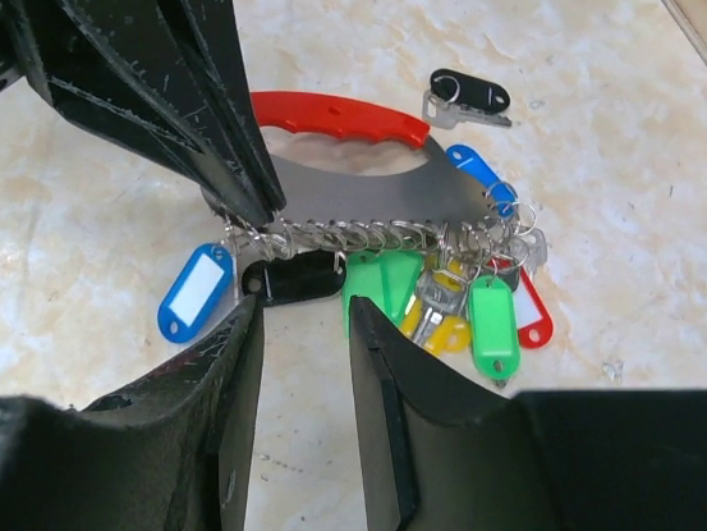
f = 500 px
**Which side of centre would the blue-tagged key @ (196, 293) appear on in a copy of this photo wrongly mirrored left-to-right twice, left or right?
A) right B) left**
B

**Cropping away the half of the image without the blue-tagged key @ (196, 293), which half would be kept, right or left?
A) right B) left**
B

